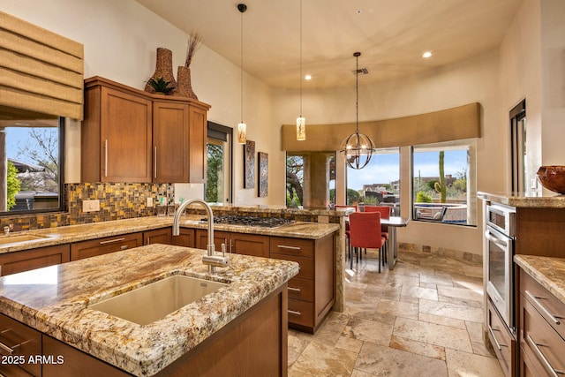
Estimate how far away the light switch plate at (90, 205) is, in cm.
305.3
